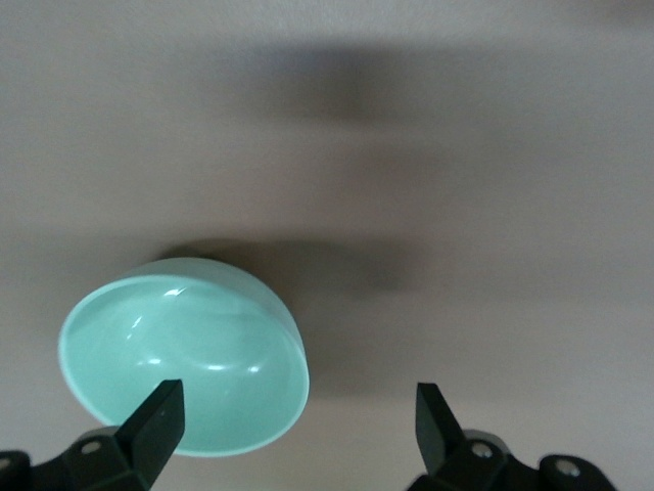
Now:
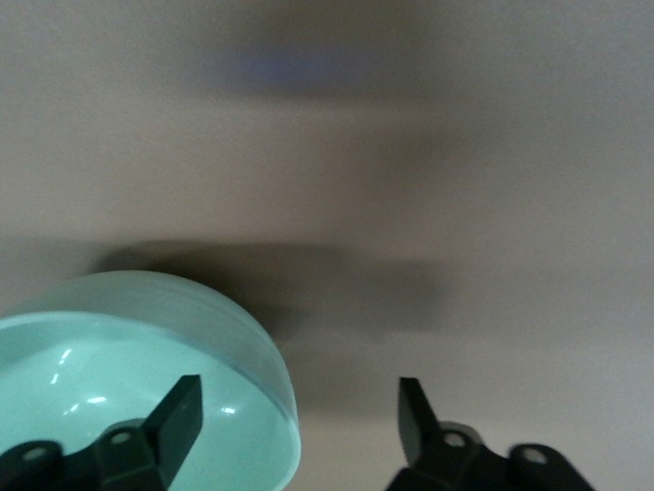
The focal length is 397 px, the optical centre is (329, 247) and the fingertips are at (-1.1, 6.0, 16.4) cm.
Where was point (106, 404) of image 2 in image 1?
[161, 363]
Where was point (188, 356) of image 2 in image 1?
[221, 330]
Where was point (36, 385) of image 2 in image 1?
[114, 342]
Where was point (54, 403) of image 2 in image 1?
[127, 357]
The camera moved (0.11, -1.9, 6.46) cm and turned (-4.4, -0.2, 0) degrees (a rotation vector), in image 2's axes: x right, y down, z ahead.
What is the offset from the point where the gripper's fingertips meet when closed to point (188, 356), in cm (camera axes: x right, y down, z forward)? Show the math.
Match in image 1: (221, 330)
Lens distortion: small
Without the rotation = (221, 330) rotated by (4.4, 0.2, 0) degrees = (224, 299)
Parallax in y = 299 − 356 = -57 px
Pixels from centre = 299 − 247 = 52 px
Depth = (focal length × move down − pixels from centre × move ahead) ÷ parallax = (397 × (-1.9) − 52 × 6.46) ÷ (-57) = (-754.3 − 335.92) ÷ (-57) = -1090.22 ÷ (-57) = 19.1 cm
Right of the camera = (x − centre x) × depth ÷ focal length = (188 − 329) × 19.1 ÷ 397 = -6.8 cm
Down from the camera = (y − centre y) × depth ÷ focal length = (356 − 247) × 19.1 ÷ 397 = 5.2 cm
Offset = (right, down, depth) − fingertips = (-6.8, 5.2, 19.1) − (-1.1, 6.0, 16.4) = (-5.7, -0.8, 2.7) cm
Between the fingers? no
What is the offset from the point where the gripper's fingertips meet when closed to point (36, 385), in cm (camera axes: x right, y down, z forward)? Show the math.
Match in image 1: (114, 342)
Lens distortion: small
Without the rotation = (114, 342) rotated by (4.4, 0.2, 0) degrees = (119, 310)
Parallax in x = 119 − 36 = 83 px
Pixels from centre = 119 − 329 = -210 px
Depth = (focal length × move right − pixels from centre × move ahead) ÷ parallax = (397 × 0.11 − (-210) × 6.46) ÷ 83 = (43.67 − (-1356.6)) ÷ 83 = 1400.27 ÷ 83 = 16.9 cm
Right of the camera ≈ -12.7 cm
Down from the camera ≈ 6.0 cm
Offset = (right, down, depth) − fingertips = (-12.7, 6.0, 16.9) − (-1.1, 6.0, 16.4) = (-11.6, 0.0, 0.5) cm
Between the fingers? no
